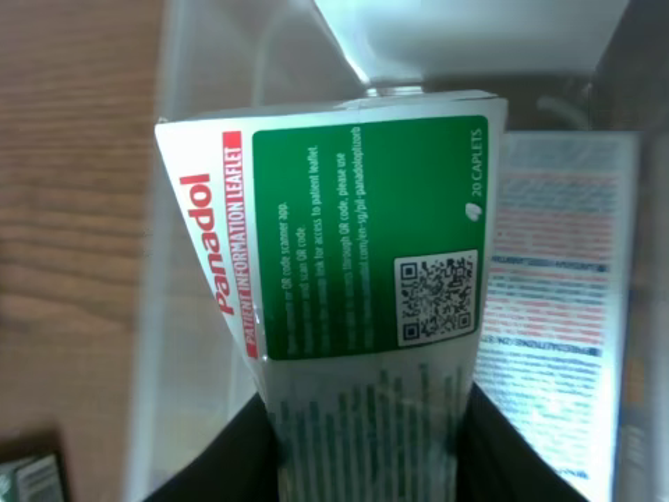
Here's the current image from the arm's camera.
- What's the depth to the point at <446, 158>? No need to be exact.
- 64 millimeters.
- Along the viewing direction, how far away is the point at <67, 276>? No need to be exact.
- 251 millimeters.
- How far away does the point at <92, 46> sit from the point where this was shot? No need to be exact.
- 254 millimeters.
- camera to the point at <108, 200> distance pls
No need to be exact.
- 245 millimeters.
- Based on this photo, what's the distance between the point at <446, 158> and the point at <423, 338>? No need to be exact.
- 28 millimeters.
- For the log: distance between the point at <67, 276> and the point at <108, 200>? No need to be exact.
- 47 millimeters.
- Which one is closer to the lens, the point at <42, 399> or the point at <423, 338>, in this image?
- The point at <423, 338>.
